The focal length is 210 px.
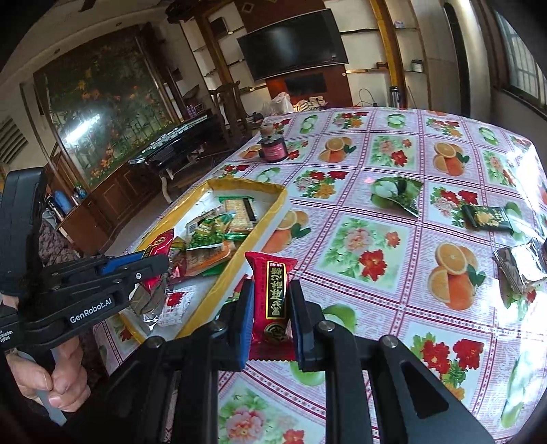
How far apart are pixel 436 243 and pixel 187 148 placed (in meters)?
1.901

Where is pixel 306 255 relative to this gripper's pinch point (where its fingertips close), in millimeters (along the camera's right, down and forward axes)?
(43, -6, 130)

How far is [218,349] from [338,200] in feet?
0.946

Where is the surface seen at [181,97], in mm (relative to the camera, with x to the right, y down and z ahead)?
(-1476, -2210, 2746)

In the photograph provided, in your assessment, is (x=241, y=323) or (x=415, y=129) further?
(x=415, y=129)

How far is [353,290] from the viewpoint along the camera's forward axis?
205mm

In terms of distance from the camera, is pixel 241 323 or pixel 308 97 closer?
pixel 241 323

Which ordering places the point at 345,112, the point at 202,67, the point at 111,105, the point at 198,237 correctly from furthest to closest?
the point at 202,67, the point at 111,105, the point at 345,112, the point at 198,237

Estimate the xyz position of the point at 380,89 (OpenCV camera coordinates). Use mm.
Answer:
(1192, -1538, 1677)

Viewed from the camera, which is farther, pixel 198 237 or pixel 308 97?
pixel 308 97

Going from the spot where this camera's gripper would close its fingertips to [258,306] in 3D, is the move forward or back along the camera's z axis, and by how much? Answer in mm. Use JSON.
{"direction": "back", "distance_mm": 22}

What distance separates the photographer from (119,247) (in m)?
2.052

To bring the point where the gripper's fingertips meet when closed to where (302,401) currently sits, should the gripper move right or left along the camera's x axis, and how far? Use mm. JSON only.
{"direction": "right", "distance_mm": 26}

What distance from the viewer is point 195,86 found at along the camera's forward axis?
2.730 meters

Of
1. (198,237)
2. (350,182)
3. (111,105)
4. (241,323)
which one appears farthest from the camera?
(111,105)

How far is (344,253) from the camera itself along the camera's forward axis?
242mm

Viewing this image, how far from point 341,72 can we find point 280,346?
8.419 ft

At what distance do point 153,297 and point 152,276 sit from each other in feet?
0.364

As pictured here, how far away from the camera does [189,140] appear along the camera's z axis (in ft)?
5.419

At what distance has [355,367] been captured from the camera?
0.169ft

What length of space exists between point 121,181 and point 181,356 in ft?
10.236

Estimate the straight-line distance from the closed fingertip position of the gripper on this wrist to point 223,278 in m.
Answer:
0.114

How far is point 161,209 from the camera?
90.91 inches

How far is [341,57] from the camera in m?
1.540

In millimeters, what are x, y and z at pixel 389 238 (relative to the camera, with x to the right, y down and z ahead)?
(148, 10, 234)

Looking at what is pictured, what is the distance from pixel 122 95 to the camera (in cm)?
200.3

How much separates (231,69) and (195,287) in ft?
10.335
